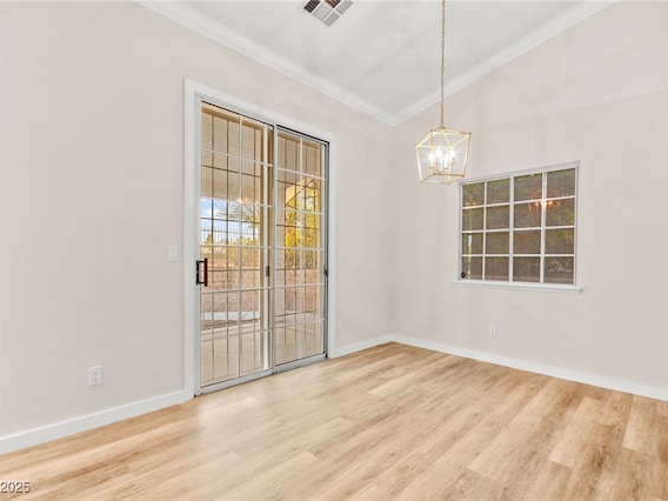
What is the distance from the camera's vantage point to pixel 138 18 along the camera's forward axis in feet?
8.63

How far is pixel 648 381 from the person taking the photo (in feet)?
9.91

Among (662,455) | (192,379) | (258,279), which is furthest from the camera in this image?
(258,279)

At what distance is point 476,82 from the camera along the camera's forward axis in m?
4.17

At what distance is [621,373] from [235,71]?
4554mm

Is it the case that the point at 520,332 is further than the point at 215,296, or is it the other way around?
the point at 520,332

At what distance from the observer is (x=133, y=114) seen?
103 inches

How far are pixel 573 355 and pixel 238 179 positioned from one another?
147 inches

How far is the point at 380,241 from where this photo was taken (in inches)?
191

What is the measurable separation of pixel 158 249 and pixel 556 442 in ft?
10.4

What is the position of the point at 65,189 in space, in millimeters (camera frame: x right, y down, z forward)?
(-1793, -405, 2331)

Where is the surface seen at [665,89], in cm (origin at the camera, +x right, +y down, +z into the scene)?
(291, -141, 297)

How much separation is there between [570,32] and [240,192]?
373 centimetres

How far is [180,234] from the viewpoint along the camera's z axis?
2.86 meters

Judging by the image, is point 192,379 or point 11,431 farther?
point 192,379

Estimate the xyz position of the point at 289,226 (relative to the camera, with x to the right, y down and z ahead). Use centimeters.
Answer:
(-48, -26, 377)

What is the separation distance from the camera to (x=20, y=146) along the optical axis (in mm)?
2175

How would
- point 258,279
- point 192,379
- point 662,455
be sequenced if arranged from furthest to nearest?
point 258,279, point 192,379, point 662,455

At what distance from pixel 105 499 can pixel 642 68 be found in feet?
16.6

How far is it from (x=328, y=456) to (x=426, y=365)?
208 centimetres

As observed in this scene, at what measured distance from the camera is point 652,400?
294cm

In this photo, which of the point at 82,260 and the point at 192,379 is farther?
the point at 192,379

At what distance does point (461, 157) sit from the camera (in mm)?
4370
